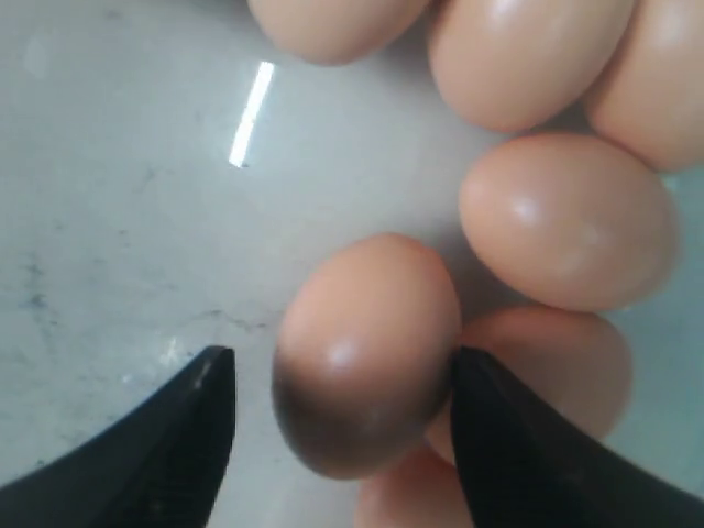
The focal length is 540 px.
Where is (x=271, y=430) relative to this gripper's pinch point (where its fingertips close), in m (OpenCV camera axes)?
(-0.022, 0.022, 0.036)

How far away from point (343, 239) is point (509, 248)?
0.044m

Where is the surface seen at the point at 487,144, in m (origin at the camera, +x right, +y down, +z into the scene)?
(0.038, -0.027, 0.150)

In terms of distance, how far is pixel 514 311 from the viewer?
141 millimetres

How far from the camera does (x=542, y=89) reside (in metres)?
0.109

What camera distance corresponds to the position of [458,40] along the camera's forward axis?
10.8 centimetres

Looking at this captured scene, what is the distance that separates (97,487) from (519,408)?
0.208 feet

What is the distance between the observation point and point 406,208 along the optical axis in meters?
0.149

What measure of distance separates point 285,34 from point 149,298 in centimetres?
7.5

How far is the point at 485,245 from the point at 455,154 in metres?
0.031

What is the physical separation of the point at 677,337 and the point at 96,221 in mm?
189

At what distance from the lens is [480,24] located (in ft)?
0.341

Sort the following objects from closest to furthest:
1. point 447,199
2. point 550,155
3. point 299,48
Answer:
point 299,48, point 550,155, point 447,199

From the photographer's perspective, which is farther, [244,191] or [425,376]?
[244,191]

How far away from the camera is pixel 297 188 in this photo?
13.9 centimetres

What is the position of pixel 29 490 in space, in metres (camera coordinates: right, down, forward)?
(-0.038, 0.029, 0.065)

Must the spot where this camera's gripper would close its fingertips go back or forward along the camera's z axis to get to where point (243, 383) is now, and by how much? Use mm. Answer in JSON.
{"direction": "forward", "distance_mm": 30}

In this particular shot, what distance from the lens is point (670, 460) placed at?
0.208m

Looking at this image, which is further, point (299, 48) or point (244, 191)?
point (244, 191)

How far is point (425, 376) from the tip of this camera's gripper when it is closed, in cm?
2.1

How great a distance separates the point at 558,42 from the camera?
0.103m

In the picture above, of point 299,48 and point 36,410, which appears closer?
point 299,48

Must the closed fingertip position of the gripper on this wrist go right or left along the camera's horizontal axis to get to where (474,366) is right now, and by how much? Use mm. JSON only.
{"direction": "right", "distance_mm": 25}

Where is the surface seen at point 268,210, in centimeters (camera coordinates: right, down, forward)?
(-2.1, -0.8, 13.9)

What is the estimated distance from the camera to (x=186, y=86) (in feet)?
0.413

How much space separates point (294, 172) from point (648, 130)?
0.271 feet

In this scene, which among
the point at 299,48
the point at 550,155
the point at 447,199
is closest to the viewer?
the point at 299,48
